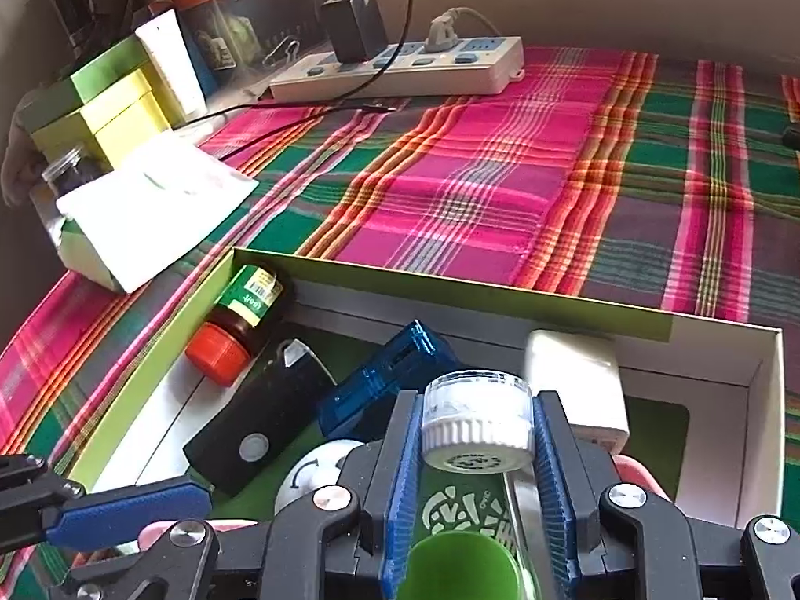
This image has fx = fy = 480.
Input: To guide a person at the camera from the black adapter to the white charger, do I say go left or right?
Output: right
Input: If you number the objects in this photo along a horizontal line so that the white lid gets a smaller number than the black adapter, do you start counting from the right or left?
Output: right
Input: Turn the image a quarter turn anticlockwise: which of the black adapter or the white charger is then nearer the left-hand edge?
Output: the black adapter
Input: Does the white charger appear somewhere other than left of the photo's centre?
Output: yes
